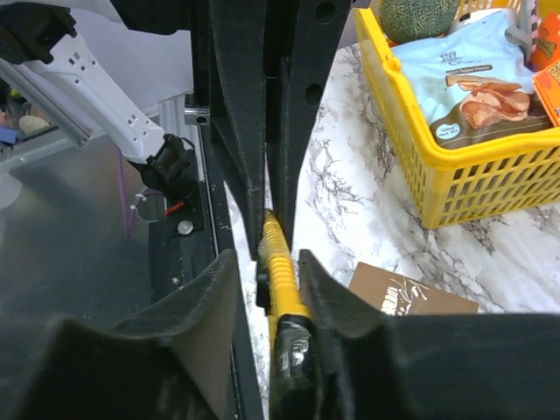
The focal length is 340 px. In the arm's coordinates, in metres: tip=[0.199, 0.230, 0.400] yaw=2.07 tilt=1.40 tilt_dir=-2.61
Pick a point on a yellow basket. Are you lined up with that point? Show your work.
Yellow basket: pixel (506, 174)
Spot straight below the gripper: (268, 257)
Offset right in the image ≈ 0.221 m
Offset up in the image ≈ 0.173 m
Image right, in the arm's axes = (cos(yaw), sin(yaw)) = (cos(2.07), sin(2.07)) = (-0.479, 0.878)
Image up, in the arm's axes = (-sin(yaw), cos(yaw)) = (-0.878, -0.479)
Move = offset right * image right + offset up * image up = 0.221 * (-0.479, 0.878) + 0.173 * (-0.878, -0.479) = (-0.258, 0.111) m
Target = tip + move = (0.199, 0.230) + (-0.258, 0.111) = (-0.059, 0.341) m
Length of the move = sqrt((-0.258)^2 + 0.111^2) = 0.281 m
Lined up (within 0.02 m)? 0.281 >= 0.02, so no
